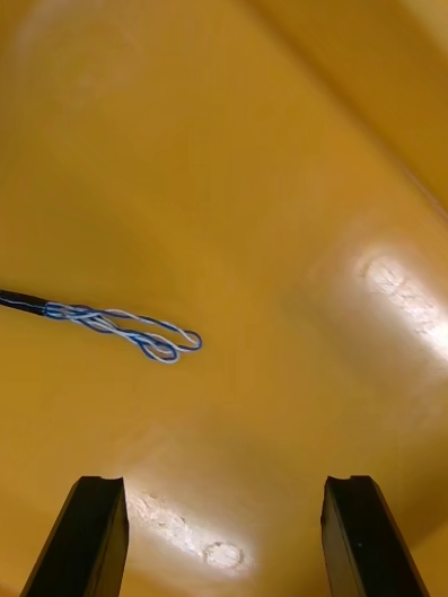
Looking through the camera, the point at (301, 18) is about 13.6 cm away.
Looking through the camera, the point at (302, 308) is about 18.3 cm away.
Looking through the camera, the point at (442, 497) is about 22.4 cm away.
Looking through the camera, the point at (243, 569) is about 23.1 cm away.
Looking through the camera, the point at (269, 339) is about 18.7 cm away.
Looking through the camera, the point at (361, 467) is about 21.4 cm away.
